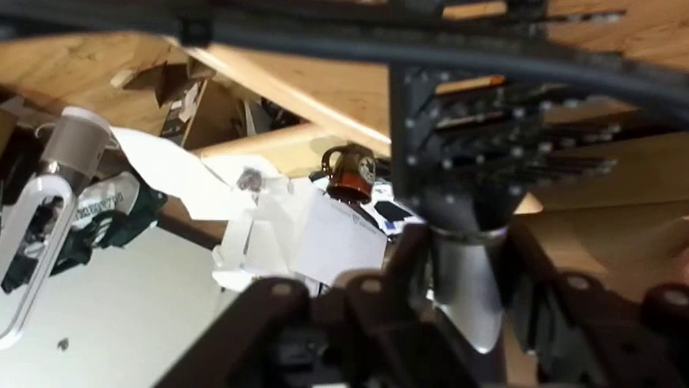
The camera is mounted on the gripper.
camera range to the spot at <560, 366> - 0.12 meters.
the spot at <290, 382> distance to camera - 0.10 meters.
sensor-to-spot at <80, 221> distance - 3.19 meters.
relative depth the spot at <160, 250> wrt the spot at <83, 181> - 1.04 meters.
